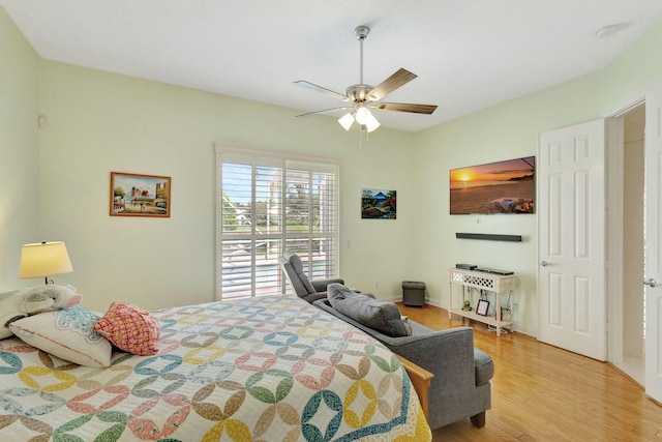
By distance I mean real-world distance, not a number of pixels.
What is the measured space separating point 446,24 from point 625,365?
11.9 ft

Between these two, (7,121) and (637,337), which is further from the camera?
(637,337)

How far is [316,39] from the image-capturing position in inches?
107

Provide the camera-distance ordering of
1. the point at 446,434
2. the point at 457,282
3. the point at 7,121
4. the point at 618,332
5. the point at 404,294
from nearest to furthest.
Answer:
1. the point at 446,434
2. the point at 7,121
3. the point at 618,332
4. the point at 457,282
5. the point at 404,294

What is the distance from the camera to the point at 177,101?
371cm

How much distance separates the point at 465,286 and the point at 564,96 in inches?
103

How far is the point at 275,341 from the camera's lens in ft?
5.90

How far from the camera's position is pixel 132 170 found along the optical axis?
3486mm

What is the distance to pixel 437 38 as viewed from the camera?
2.72m

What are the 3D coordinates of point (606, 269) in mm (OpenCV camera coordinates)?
(2799, 494, 3141)

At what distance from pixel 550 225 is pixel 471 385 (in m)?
2.46

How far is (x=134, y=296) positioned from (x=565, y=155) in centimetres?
510

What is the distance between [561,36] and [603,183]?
152cm

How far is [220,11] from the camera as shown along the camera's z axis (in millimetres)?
2385

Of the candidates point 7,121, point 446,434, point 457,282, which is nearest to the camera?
point 446,434

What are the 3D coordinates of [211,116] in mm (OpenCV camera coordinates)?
(-1508, -1319, 3904)

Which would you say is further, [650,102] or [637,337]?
[637,337]

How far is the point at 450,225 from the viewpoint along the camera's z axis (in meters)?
4.91

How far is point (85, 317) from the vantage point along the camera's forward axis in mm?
1630

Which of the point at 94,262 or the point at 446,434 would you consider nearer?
the point at 446,434

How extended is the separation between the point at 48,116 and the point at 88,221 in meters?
1.10

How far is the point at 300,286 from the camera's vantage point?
3420 mm

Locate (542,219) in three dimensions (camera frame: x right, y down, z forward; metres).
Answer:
(2.51, -0.01, 3.66)
